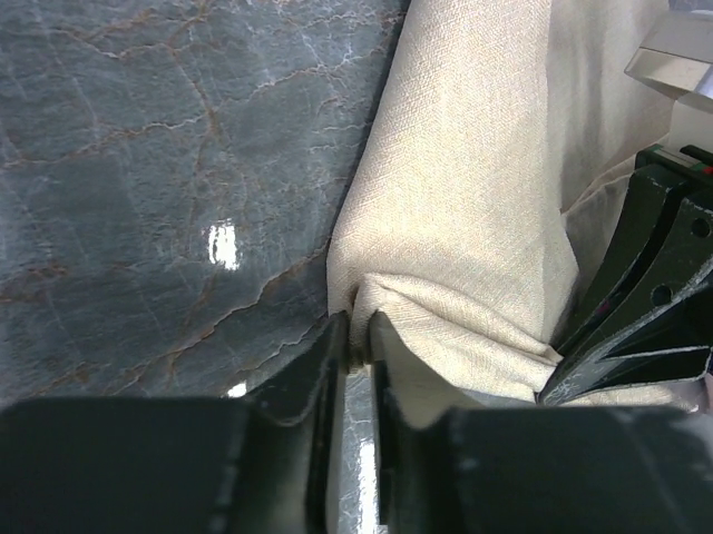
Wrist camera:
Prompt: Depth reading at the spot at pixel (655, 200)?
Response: 179 mm

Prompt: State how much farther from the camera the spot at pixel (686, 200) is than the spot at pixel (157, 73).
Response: 55 mm

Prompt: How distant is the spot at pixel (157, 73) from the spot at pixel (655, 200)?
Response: 188 mm

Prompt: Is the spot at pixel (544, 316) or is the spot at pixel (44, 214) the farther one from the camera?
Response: the spot at pixel (544, 316)

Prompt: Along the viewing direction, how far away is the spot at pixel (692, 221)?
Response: 167 mm

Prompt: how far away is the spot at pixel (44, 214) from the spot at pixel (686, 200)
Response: 211 mm

